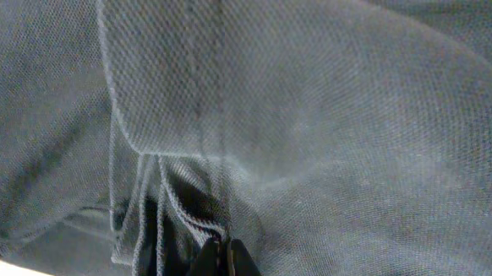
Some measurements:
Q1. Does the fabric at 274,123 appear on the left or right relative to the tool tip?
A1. I'm going with right.

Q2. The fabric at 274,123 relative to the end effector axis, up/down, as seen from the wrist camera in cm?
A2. That's 4.2 centimeters up, gripper frame.

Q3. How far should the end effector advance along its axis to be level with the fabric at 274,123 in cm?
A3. Still 1.2 centimeters.

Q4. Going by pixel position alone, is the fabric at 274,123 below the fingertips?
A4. No.

